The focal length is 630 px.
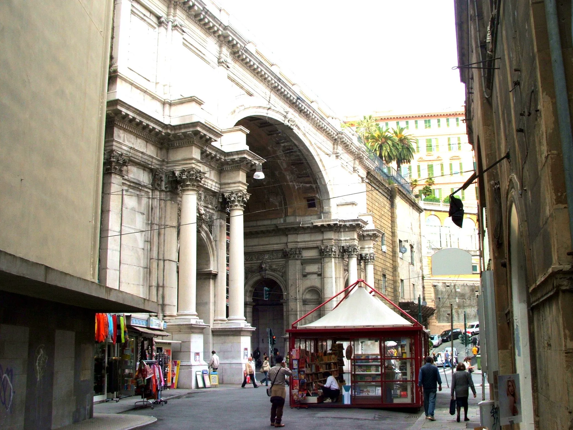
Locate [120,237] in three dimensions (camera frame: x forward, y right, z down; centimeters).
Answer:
(2225, -583, 80)

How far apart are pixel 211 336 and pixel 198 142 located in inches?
328

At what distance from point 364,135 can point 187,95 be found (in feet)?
159

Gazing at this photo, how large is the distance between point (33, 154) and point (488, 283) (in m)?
8.15

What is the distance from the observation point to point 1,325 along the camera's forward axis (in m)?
10.3

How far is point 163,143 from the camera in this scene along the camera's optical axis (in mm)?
24703

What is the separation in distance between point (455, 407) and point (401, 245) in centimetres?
3985

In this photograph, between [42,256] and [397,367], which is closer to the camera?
[42,256]

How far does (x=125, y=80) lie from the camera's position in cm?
2277

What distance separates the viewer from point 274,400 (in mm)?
13523

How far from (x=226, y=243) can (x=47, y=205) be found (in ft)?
58.3

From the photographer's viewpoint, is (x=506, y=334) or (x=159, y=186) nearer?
(x=506, y=334)

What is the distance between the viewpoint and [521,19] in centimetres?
621

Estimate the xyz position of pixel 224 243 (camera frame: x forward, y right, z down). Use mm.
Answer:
(28688, -2799, 1301)

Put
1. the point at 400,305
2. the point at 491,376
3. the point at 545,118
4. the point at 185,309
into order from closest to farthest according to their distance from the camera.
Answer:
the point at 545,118
the point at 491,376
the point at 185,309
the point at 400,305

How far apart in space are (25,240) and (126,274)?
11358 millimetres

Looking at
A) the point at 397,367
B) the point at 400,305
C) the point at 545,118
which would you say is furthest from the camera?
the point at 400,305

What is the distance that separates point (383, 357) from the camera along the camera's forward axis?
17.5 meters

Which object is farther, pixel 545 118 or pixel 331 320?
pixel 331 320

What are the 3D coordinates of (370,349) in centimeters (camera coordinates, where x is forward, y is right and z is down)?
(3281, 433, 696)

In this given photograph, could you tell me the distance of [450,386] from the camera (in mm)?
28250

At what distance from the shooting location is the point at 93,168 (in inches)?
588

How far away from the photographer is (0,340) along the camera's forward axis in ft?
33.9
